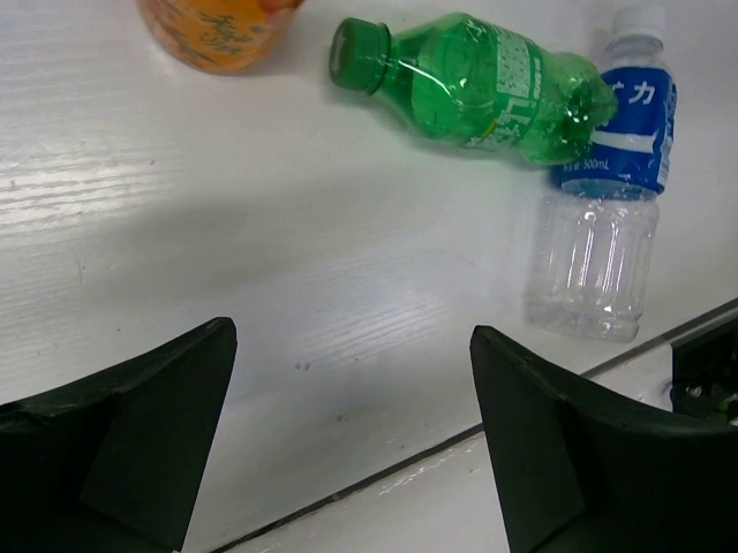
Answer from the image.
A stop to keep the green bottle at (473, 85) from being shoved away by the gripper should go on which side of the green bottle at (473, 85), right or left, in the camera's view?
right
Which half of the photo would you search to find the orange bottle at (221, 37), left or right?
left
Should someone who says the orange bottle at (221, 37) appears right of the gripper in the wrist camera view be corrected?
yes
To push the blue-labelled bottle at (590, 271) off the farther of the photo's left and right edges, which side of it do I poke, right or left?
right
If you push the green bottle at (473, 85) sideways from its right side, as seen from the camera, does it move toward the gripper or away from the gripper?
toward the gripper
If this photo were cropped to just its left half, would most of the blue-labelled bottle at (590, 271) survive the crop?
no
